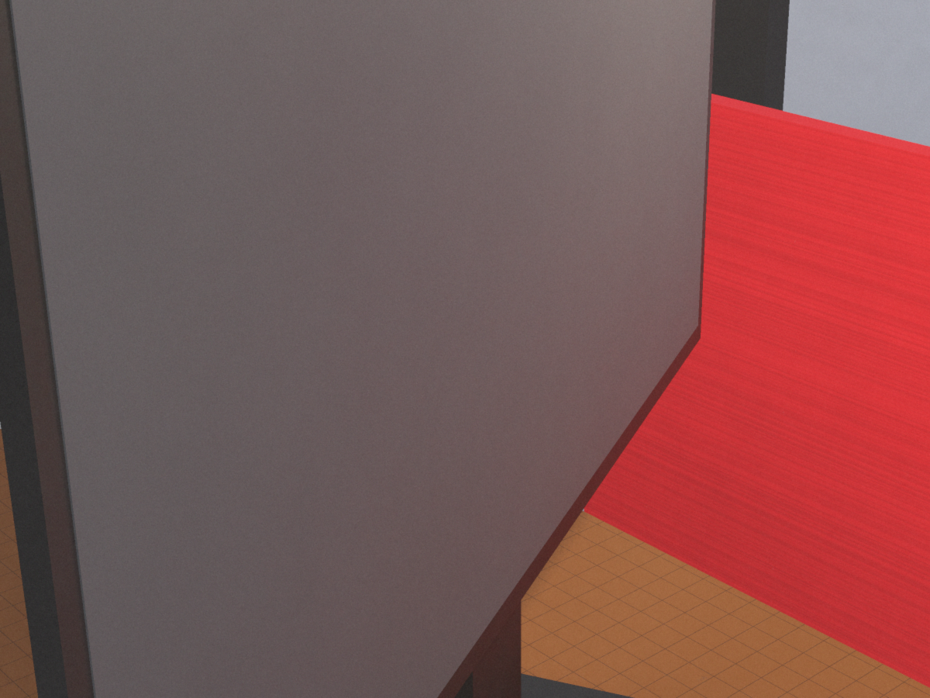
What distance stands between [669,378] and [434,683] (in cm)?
31.1

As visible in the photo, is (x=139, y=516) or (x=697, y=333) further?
(x=697, y=333)

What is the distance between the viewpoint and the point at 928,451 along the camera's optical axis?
3.973 ft

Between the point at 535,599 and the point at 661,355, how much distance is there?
0.158 meters

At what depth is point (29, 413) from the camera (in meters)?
0.334

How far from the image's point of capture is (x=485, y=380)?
58.4 centimetres

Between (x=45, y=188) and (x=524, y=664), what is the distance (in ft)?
1.810

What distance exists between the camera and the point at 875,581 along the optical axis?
1.284 meters

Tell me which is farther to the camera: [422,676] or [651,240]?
[651,240]

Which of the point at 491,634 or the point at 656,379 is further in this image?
the point at 656,379

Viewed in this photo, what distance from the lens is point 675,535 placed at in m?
1.446

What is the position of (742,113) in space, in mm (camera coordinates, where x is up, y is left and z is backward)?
(178, -209, -1260)

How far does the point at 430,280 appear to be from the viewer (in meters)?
0.523

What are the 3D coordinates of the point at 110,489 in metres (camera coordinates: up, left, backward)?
(-0.031, 0.078, -0.365)

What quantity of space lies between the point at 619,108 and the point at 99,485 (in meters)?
0.386

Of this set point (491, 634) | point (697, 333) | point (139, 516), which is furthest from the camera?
point (697, 333)

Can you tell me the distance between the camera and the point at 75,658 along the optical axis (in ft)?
1.186

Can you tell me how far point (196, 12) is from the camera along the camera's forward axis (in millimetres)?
371

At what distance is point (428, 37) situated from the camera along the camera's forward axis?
1.628 feet

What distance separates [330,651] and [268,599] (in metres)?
0.050

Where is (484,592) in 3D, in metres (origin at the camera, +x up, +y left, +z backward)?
(-0.090, -0.007, -0.615)

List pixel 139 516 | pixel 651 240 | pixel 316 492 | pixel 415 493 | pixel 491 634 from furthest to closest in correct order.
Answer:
pixel 651 240 → pixel 491 634 → pixel 415 493 → pixel 316 492 → pixel 139 516

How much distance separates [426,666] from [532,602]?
32.4 cm
